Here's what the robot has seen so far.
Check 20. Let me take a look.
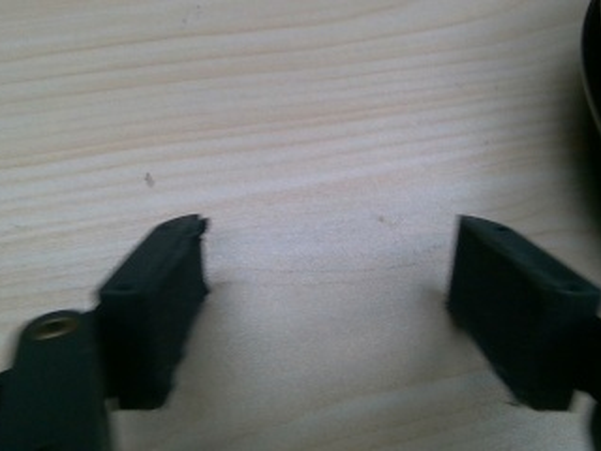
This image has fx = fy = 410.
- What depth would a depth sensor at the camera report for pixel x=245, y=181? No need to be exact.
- 5 inches
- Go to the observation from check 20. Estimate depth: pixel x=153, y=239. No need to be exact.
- 3 inches
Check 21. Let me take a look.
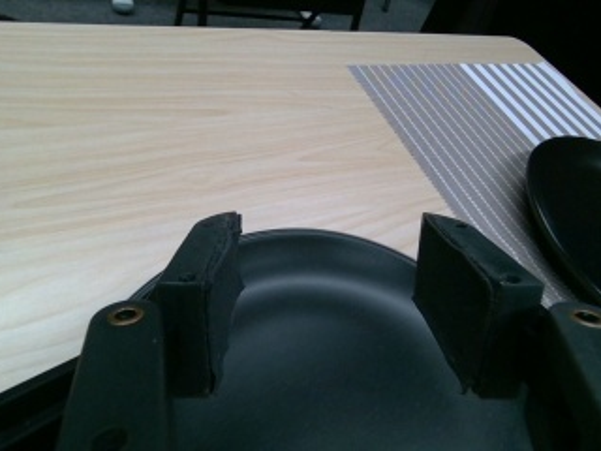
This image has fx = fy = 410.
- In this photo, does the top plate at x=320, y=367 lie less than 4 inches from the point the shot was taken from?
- no
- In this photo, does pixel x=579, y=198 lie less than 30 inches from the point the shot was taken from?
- yes
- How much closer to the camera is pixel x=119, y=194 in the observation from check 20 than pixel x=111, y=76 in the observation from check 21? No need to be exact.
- 7 inches
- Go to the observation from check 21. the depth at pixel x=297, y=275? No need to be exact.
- 8 inches
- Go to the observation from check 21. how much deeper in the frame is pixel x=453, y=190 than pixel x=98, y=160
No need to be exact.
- 3 inches
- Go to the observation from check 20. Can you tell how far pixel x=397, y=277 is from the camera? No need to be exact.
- 4 inches
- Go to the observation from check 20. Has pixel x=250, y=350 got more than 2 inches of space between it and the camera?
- yes
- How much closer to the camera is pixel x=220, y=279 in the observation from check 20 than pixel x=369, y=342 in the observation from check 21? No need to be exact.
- 4 inches
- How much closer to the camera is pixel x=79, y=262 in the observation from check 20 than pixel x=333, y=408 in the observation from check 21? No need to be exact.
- 3 inches
